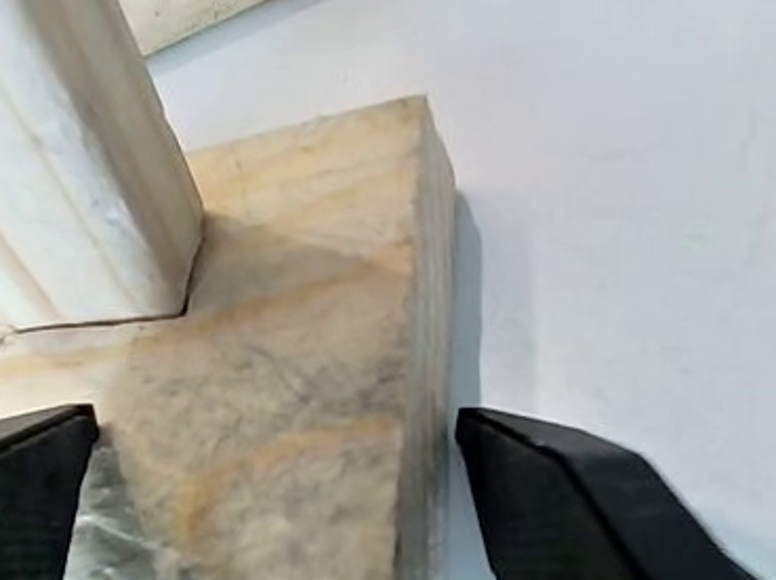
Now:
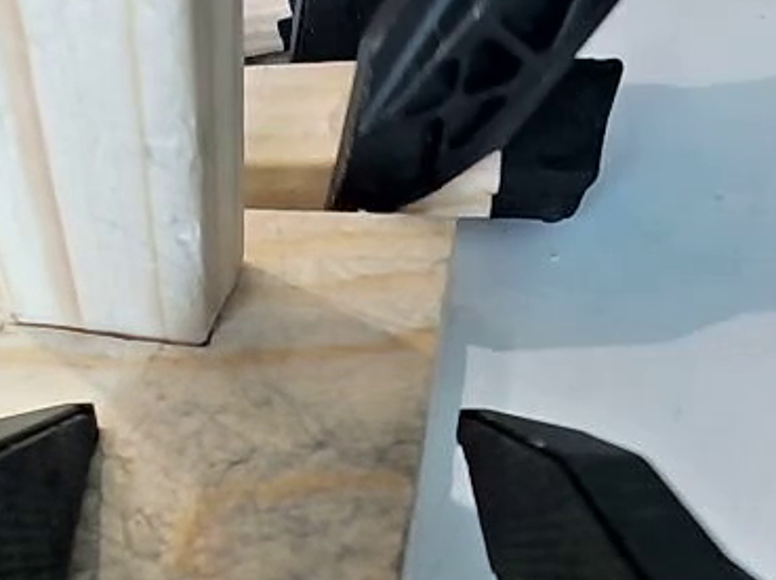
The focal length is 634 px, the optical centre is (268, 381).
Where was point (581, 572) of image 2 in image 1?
on the gripper
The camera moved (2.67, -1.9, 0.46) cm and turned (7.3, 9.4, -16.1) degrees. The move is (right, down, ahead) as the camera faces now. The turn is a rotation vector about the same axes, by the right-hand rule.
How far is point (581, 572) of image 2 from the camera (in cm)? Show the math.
Match in image 1: it moves with the camera, so can't triangulate
Depth ≈ 6.5 cm
